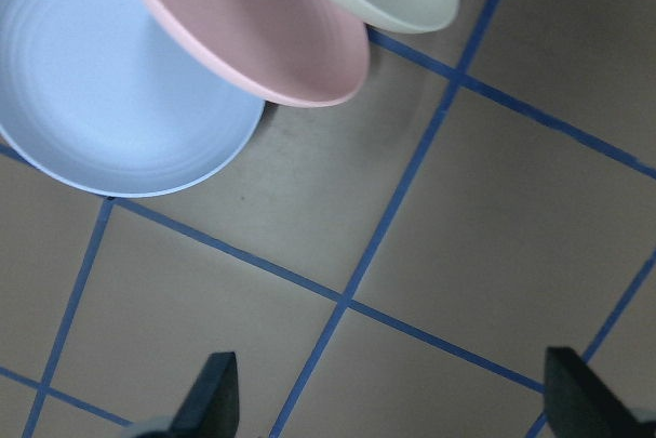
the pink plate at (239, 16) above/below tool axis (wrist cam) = up 14.2 cm
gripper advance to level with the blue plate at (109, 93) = 25.7 cm
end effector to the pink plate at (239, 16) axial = 17.2 cm
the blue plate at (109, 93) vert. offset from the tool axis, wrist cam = up 9.9 cm
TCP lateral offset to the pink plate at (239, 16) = left 8.3 cm
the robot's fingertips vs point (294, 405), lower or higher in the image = higher
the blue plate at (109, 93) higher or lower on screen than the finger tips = higher
